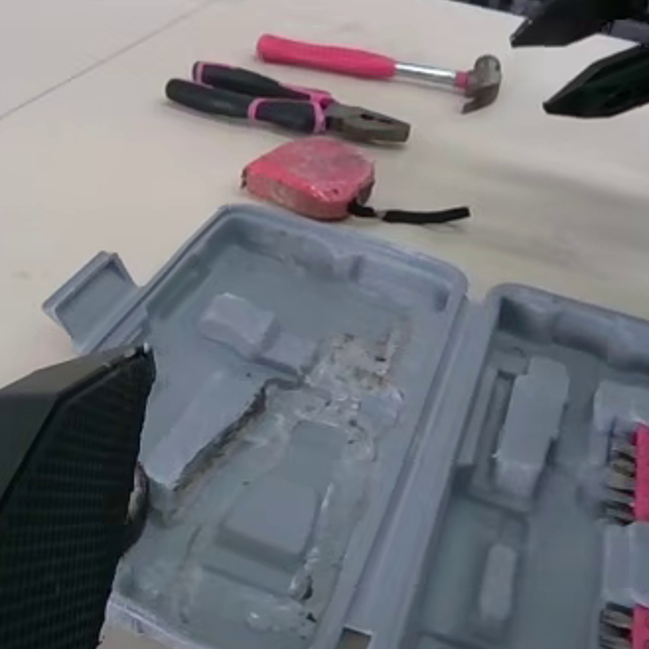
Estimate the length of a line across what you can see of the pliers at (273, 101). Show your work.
Physical span ~ 15.1 cm
Endpoints: (172, 80), (409, 130)
Apparent span = sqrt((409 - 172)**2 + (130 - 80)**2) = 242 px
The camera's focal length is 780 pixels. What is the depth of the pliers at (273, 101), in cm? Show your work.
Depth = focal length * physical span / apparent span = 780 * 15.1 / 242 = 48.7 cm
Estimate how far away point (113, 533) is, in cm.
8.8
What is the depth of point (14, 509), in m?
0.064
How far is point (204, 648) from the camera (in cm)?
19.4
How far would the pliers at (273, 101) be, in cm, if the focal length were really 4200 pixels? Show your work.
Depth = focal length * physical span / apparent span = 4200 * 15.1 / 242 = 262.1 cm
